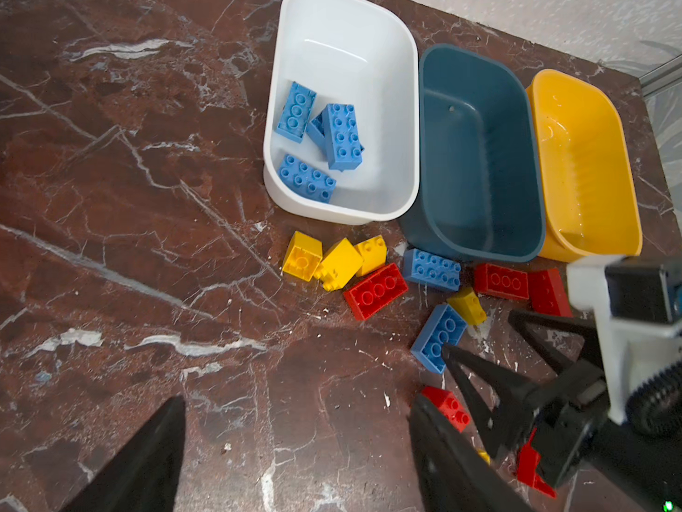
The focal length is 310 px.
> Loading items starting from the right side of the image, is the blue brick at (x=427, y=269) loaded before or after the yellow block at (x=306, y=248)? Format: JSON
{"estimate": "before"}
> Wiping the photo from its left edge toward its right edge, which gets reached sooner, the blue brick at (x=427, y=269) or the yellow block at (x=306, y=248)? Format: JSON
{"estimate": "the yellow block"}
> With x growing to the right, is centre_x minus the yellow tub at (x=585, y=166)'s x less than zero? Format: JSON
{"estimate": "yes"}
